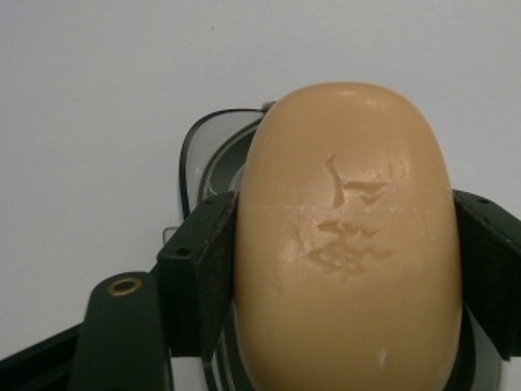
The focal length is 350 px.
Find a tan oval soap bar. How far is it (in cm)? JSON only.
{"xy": [349, 305], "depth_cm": 7.2}
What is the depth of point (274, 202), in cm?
8.0
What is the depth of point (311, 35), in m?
0.23
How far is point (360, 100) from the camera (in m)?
0.09
